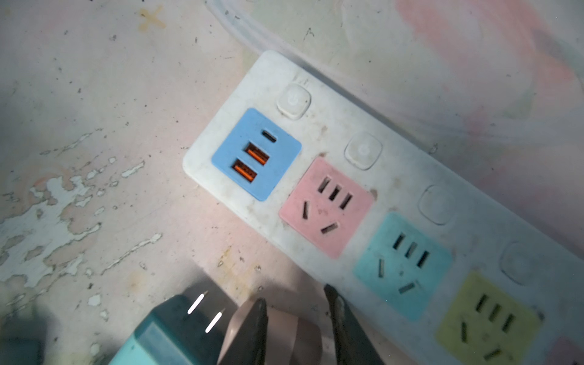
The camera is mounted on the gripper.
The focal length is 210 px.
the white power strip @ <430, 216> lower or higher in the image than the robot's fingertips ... higher
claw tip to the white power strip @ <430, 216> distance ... 0.075 metres
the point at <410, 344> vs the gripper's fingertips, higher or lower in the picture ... lower
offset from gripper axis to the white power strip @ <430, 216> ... 0.064 metres to the right; 0.033 metres up
